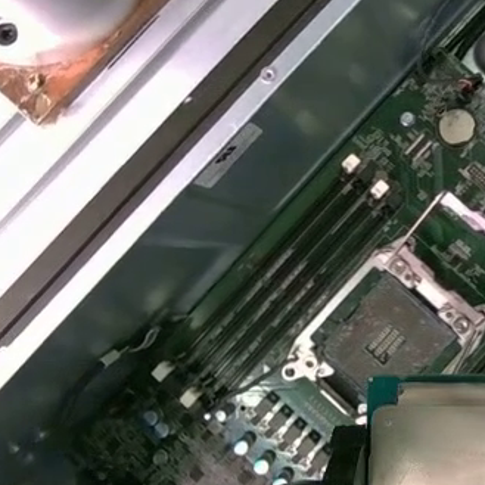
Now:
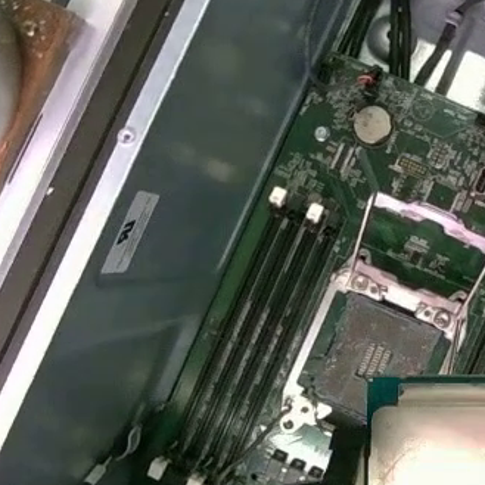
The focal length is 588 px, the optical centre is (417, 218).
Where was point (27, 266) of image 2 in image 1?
[146, 158]
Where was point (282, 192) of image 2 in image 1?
[355, 160]
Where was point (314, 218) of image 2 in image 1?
[377, 194]
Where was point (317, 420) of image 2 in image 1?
[317, 377]
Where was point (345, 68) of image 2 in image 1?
[448, 66]
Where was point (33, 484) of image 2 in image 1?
[66, 347]
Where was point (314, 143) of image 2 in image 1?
[397, 126]
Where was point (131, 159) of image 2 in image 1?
[266, 96]
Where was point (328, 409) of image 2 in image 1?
[330, 370]
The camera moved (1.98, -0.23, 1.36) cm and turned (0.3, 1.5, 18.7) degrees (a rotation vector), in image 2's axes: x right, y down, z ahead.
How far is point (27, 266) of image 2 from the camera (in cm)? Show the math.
Same point in image 1: (146, 158)
Lens distortion: too large to triangulate
Depth by eye ≈ 15.8 cm
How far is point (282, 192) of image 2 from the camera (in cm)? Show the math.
Same point in image 1: (355, 160)
Lens distortion: small
Corrected for the turn = (355, 160) rotated by (-0.3, -1.5, -18.7) degrees = (325, 188)
Disparity in x = 325 − 282 = 43 px
Pixels from centre = 325 − 417 = -92 px
Depth = (focal length × move right − pixels from centre × move ahead) ÷ disparity = (588 × 1.98 − (-92) × 1.36) ÷ 43 = (1164.24 − (-125.12)) ÷ 43 = 1289.36 ÷ 43 = 30.0 cm
